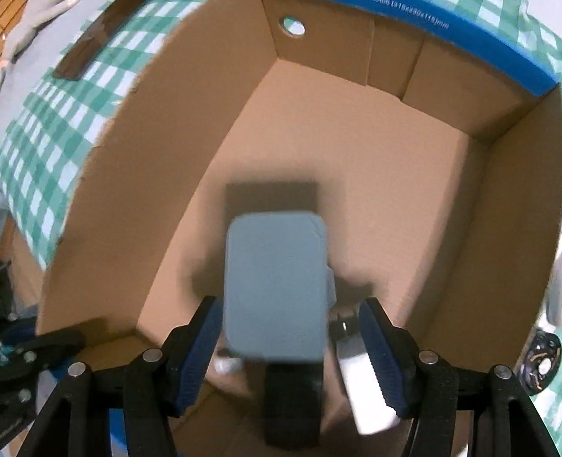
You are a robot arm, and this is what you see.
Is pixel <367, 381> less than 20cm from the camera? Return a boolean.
true

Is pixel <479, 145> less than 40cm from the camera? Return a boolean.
true

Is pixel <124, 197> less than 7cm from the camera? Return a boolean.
false

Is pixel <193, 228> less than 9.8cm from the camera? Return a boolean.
false

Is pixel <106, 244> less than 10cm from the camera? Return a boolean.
false

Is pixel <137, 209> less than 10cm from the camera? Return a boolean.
false

